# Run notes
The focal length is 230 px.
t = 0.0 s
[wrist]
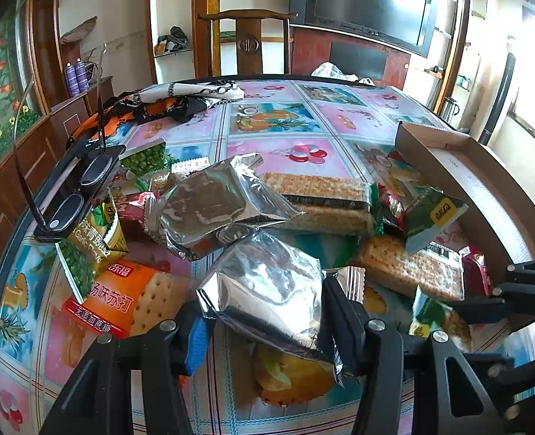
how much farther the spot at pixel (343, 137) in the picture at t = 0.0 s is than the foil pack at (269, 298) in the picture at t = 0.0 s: 19.1 centimetres
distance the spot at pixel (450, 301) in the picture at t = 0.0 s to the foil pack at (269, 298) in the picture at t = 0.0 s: 13.0 centimetres
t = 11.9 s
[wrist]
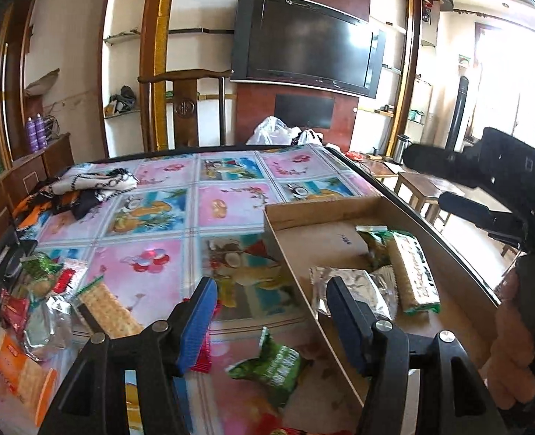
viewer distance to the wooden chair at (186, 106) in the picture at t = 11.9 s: 94.4 centimetres
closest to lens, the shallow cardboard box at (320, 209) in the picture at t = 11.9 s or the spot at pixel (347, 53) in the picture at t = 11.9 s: the shallow cardboard box at (320, 209) in the picture at t = 11.9 s
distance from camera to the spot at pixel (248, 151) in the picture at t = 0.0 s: 24.7 centimetres
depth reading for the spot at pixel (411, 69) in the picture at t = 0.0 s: 141.7 centimetres
